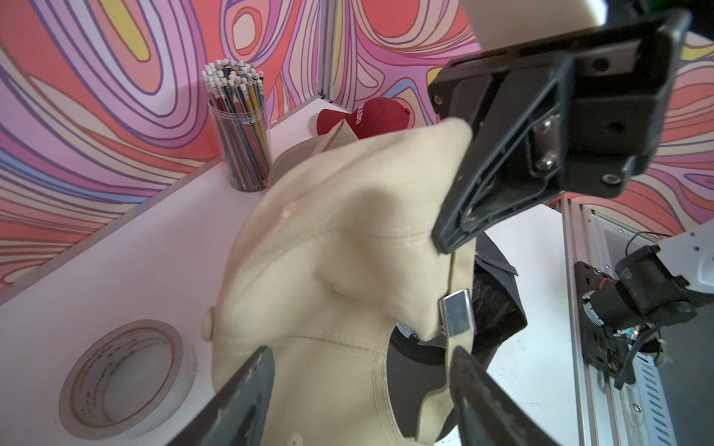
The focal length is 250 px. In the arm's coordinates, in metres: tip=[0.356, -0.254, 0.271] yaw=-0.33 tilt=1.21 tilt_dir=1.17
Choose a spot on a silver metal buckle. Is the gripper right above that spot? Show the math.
Silver metal buckle: at (457, 316)
Going straight down, the gripper lands at: (319, 425)
Offset right in the image: about 0.058 m
Offset up in the image: about 0.028 m
Image right, in the arm's axes = (cos(yaw), sin(yaw)) = (cos(-0.33), sin(-0.33)) = (0.946, -0.324)
Image up, in the arm's axes = (-sin(yaw), cos(yaw)) = (0.324, 0.946)
Move = offset right * image right + offset up * image up = 0.058 * (0.946, -0.324) + 0.028 * (0.324, 0.946) = (0.064, 0.008) m
New position = tip + move = (0.356, -0.254) + (0.064, 0.008) = (0.420, -0.246) m
Distance to move = sqrt(0.064^2 + 0.008^2) = 0.064 m
Lined up (within 0.02 m)? 0.064 >= 0.02, so no
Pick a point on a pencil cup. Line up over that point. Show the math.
Pencil cup: at (243, 127)
Going straight down, the gripper lands at: (319, 425)
Offset right in the image: about -0.158 m
Offset up in the image: about 0.328 m
Image right, in the arm's axes = (cos(yaw), sin(yaw)) = (cos(-0.33), sin(-0.33)) = (0.946, -0.324)
Image up, in the arm's axes = (-sin(yaw), cos(yaw)) = (0.324, 0.946)
Move = offset right * image right + offset up * image up = -0.158 * (0.946, -0.324) + 0.328 * (0.324, 0.946) = (-0.043, 0.361) m
New position = tip + move = (0.356, -0.254) + (-0.043, 0.361) = (0.313, 0.107) m
Distance to move = sqrt((-0.043)^2 + 0.361^2) = 0.364 m
Lined up before the move (within 0.02 m)? 0.364 >= 0.02, so no
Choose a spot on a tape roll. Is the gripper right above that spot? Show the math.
Tape roll: at (127, 378)
Going straight down, the gripper lands at: (319, 425)
Offset right in the image: about -0.219 m
Offset up in the image: about 0.037 m
Image right, in the arm's axes = (cos(yaw), sin(yaw)) = (cos(-0.33), sin(-0.33)) = (0.946, -0.324)
Image up, in the arm's axes = (-sin(yaw), cos(yaw)) = (0.324, 0.946)
Move = offset right * image right + offset up * image up = -0.219 * (0.946, -0.324) + 0.037 * (0.324, 0.946) = (-0.195, 0.106) m
New position = tip + move = (0.356, -0.254) + (-0.195, 0.106) = (0.161, -0.148) m
Distance to move = sqrt((-0.195)^2 + 0.106^2) = 0.222 m
Lined up (within 0.02 m)? 0.222 >= 0.02, so no
